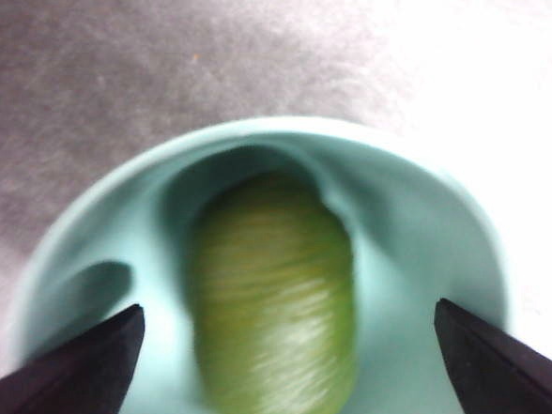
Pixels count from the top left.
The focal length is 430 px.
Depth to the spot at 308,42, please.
14.2 cm
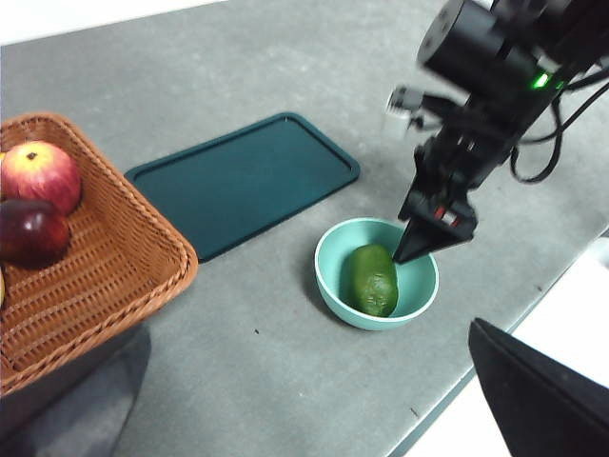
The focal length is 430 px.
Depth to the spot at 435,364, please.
41.7 cm
